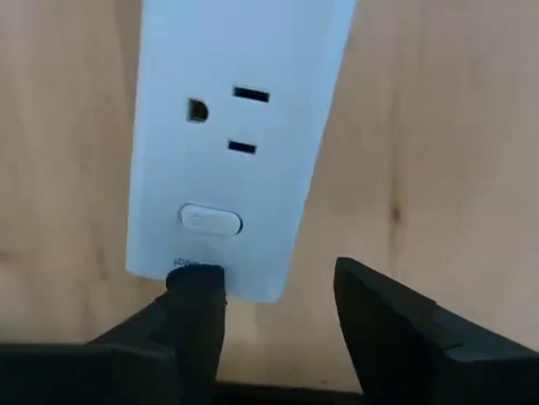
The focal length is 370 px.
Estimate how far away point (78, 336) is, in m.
0.168
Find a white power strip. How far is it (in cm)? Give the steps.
Position in the image: (228, 134)
Edge pixels: (134, 137), (318, 151)
Apparent span = sqrt((318 - 134)^2 + (151 - 137)^2) = 185 px
Physical span ≈ 4.2 cm
Distance = focal length * physical span / apparent span = 370 * 4.2 / 185 = 8.4 cm
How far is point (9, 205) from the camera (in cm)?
14.8
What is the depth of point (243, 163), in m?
0.083
